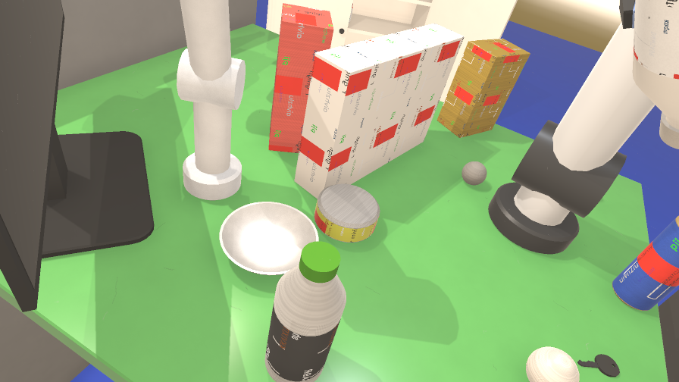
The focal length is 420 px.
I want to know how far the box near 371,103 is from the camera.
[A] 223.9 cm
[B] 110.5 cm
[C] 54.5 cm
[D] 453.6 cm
[C] 54.5 cm
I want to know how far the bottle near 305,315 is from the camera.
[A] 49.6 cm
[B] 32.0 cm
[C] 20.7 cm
[B] 32.0 cm
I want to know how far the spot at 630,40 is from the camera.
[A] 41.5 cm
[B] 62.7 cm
[A] 41.5 cm
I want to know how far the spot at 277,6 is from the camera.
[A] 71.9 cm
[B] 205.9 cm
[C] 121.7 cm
[B] 205.9 cm
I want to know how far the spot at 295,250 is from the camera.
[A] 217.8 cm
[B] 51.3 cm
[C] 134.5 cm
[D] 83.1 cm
[B] 51.3 cm
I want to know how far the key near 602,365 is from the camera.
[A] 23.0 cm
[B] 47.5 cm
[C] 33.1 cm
[B] 47.5 cm
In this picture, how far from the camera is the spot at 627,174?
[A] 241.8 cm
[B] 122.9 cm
[A] 241.8 cm
